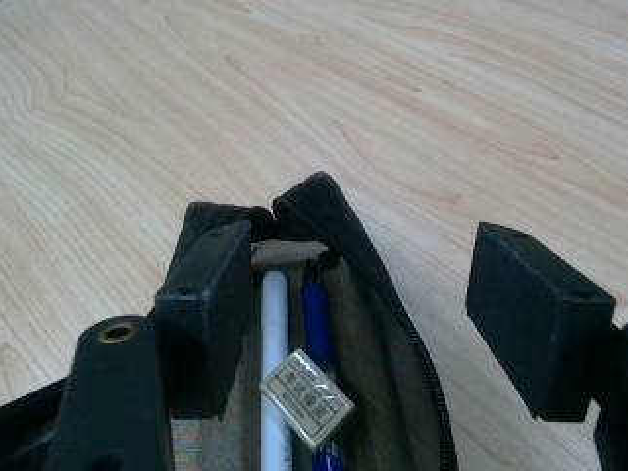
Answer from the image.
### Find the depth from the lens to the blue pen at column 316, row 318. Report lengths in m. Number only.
0.198

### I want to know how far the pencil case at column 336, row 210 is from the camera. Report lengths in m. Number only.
0.165

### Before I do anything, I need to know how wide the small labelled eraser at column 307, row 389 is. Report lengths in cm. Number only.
2.3

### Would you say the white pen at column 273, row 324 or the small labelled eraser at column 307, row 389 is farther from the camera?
white pen

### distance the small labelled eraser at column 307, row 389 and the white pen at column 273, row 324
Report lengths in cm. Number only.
3.9

